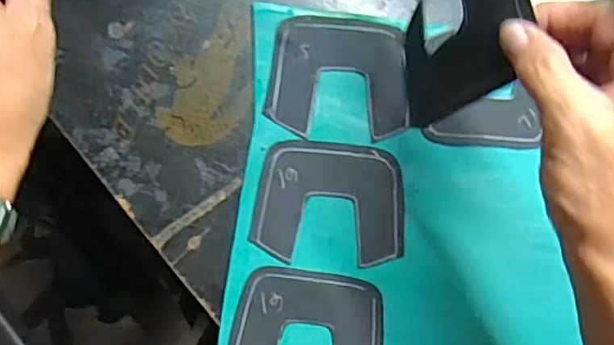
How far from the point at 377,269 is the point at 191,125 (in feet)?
0.50

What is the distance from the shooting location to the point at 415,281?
40.7 cm

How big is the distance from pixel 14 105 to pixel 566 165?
0.25 meters

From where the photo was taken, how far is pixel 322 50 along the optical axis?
408 mm

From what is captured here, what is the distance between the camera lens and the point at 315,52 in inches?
16.05

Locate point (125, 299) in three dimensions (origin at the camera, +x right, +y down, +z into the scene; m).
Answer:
(-0.309, 0.216, 1.061)

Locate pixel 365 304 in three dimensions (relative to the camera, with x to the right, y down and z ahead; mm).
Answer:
(39, 87, 404)

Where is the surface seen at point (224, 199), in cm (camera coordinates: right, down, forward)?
(-5.3, 1.7, 40.0)

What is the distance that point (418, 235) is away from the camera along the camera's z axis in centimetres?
40.8

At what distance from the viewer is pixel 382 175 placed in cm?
40.7

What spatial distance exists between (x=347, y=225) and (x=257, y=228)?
2.32 inches

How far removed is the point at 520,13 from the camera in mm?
286

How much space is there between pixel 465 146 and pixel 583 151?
16.5 cm

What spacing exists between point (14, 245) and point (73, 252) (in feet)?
0.33

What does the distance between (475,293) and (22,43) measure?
0.31m

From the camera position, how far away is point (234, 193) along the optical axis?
0.40m

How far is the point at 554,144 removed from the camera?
0.26 metres

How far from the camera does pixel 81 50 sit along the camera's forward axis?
1.290ft
